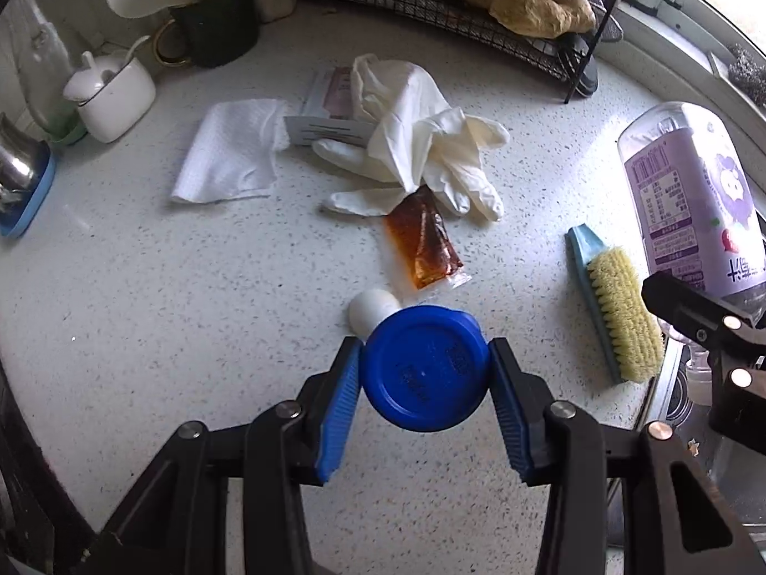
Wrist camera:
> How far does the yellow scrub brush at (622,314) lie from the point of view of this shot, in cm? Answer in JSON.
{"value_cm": 17.8}
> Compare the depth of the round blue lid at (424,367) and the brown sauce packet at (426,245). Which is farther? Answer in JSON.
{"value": "brown sauce packet"}
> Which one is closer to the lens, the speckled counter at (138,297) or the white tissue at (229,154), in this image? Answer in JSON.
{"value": "speckled counter"}
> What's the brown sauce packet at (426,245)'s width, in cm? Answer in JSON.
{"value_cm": 3.3}
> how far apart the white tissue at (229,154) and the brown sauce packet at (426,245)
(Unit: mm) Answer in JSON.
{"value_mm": 160}
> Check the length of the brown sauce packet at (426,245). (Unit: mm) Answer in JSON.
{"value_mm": 57}
